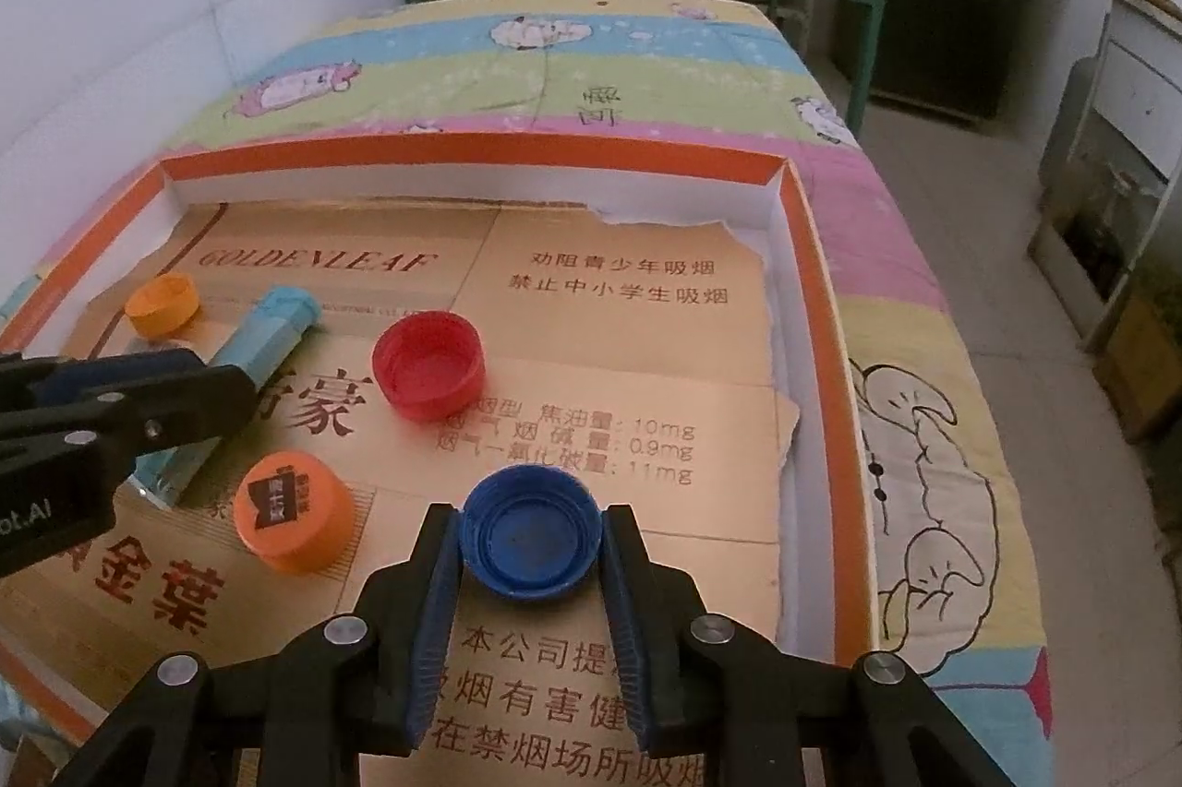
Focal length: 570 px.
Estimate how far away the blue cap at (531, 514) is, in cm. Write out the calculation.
True span ≈ 3.0 cm
Edges: (531, 465), (531, 600)
Apparent span = 600 − 465 = 135 px
Distance = focal length × true span ÷ apparent span = 570 × 3.0 ÷ 135 = 12.7 cm
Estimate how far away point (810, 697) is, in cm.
6.3
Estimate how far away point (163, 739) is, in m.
0.047
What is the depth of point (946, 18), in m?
1.224
